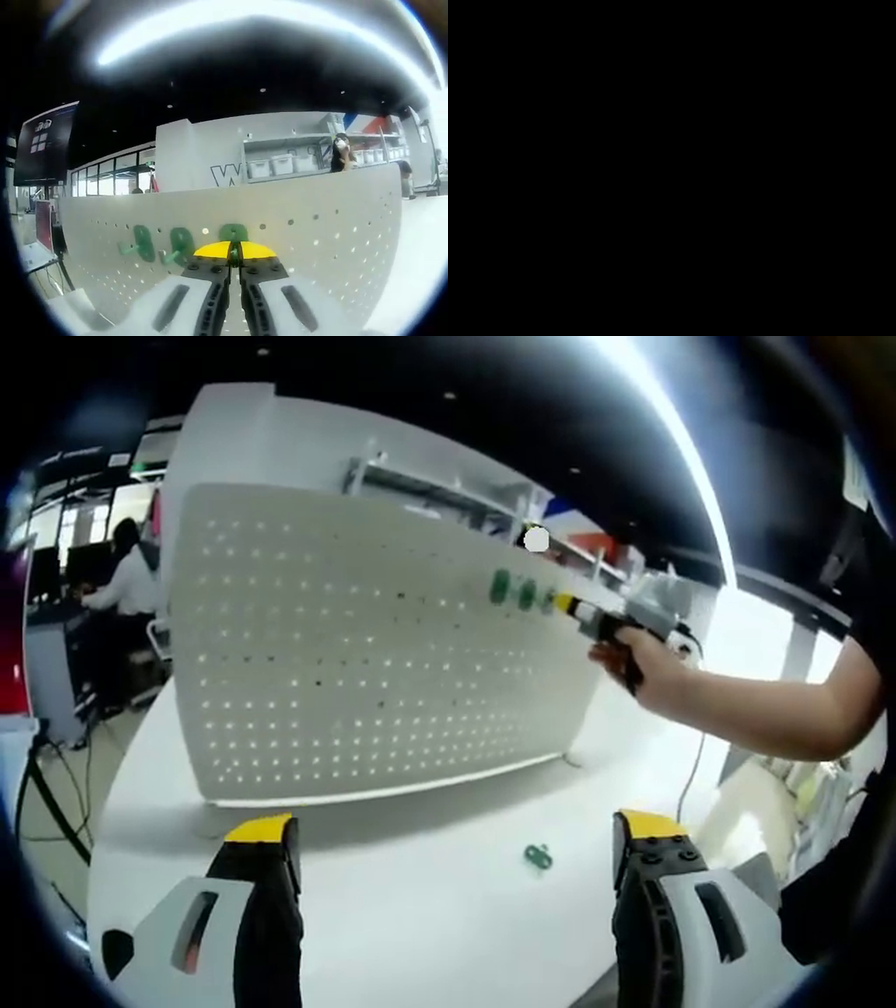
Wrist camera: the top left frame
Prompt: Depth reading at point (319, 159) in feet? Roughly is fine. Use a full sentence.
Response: Point (319, 159) has a depth from the camera of 8ft.

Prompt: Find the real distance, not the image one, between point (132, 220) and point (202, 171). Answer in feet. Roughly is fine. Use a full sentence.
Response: The direct distance between point (132, 220) and point (202, 171) works out to 9ft.

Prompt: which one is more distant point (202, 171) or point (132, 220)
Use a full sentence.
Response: Between point (202, 171) and point (132, 220), the more distant from the lens is point (202, 171).

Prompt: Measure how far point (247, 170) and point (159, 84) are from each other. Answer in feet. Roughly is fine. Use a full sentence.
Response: Point (159, 84) lies at a distance from point (247, 170) of about 6ft.

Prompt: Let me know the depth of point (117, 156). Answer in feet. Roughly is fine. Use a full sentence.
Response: Point (117, 156) sits 12ft from the camera.

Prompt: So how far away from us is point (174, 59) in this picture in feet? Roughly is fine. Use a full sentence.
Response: Point (174, 59) appears at a camera distance of 5ft.

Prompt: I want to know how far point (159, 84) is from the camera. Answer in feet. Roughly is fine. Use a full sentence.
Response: Point (159, 84) appears at a camera distance of 6ft.

